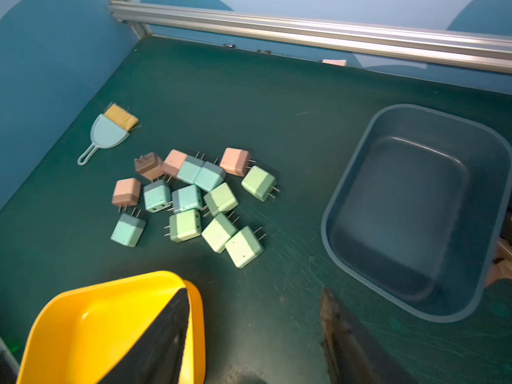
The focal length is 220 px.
Say the move that gets the fingers lined up with the yellow box at (92, 325). [inches] Answer: 10.3in to the left and 10.5in down should do it.
How far do I need to slide sideways to line up with the blue box at (408, 199) (inches)? Answer: About 9.3in to the right.
What depth would a depth sensor at the camera report for the blue box at (408, 199) (inches)? Answer: Around 12.7in.
How far does the hand need to go straight ahead to be even with the yellow box at (92, 325) (inches)? Answer: That'd be 6.0in.
